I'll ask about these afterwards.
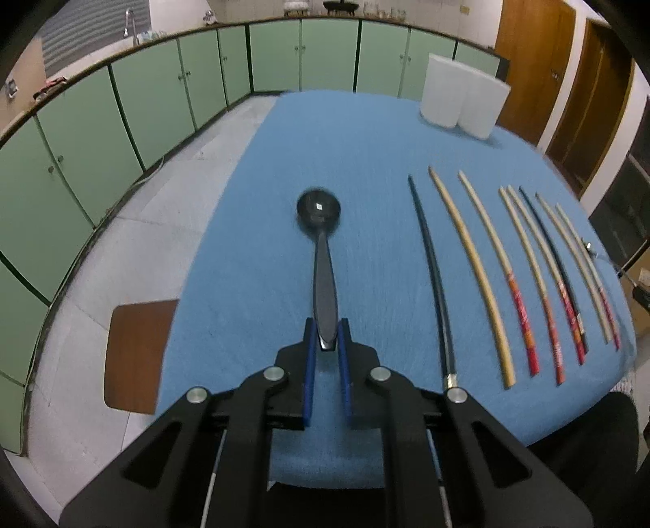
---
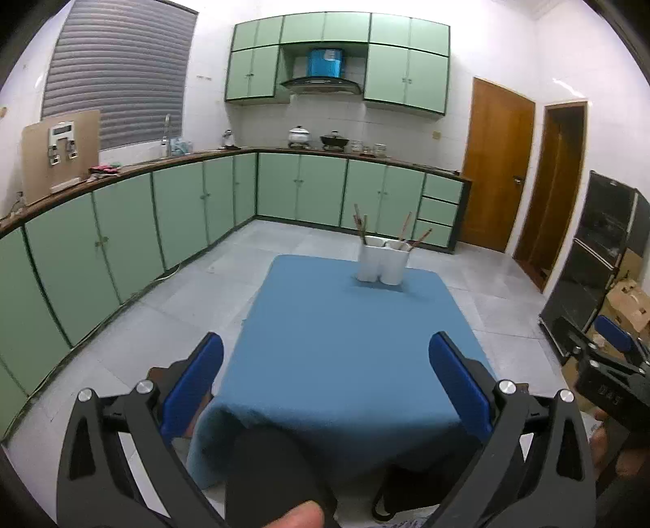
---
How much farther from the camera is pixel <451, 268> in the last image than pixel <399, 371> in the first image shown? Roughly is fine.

1923 mm

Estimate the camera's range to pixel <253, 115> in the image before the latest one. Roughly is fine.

about 1527 mm

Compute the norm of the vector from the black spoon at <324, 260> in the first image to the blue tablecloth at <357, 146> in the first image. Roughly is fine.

about 194 mm

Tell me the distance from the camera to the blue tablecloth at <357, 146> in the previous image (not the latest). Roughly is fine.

about 284 mm

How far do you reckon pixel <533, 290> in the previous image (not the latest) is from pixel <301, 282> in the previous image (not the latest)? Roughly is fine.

about 210 mm

